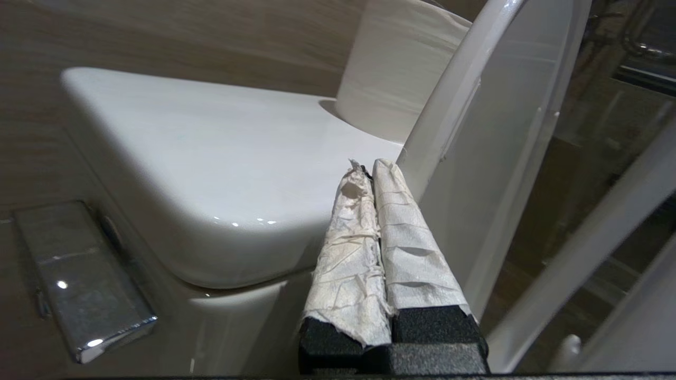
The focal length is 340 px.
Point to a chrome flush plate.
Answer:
(80,275)

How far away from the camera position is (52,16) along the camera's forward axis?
0.829 ft

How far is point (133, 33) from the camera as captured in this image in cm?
30.2

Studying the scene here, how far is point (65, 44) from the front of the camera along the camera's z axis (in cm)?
26.7

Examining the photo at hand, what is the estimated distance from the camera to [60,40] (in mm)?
264

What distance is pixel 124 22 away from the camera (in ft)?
0.957
